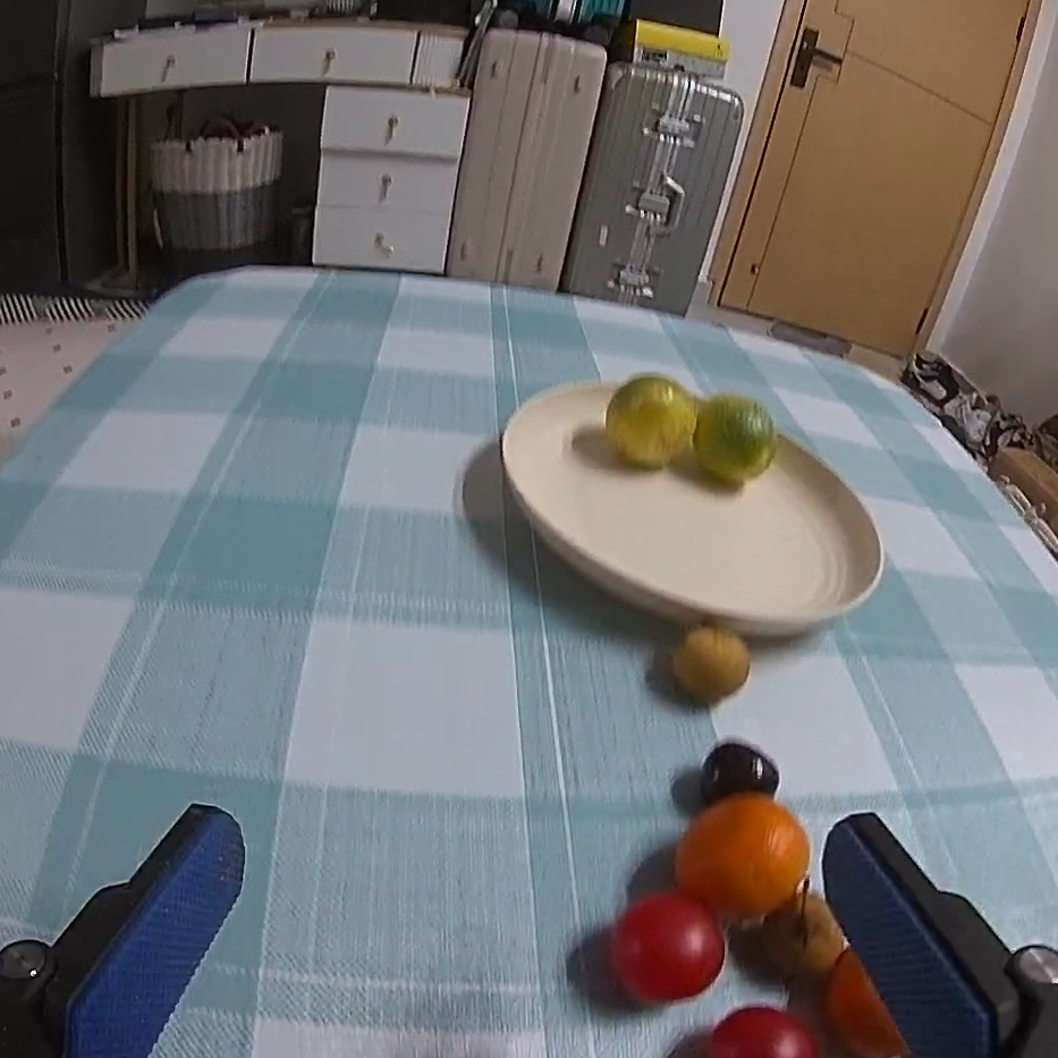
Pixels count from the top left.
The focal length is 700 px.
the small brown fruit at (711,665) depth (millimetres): 281
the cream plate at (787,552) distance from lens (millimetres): 384
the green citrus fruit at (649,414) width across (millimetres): 55
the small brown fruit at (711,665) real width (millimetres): 32
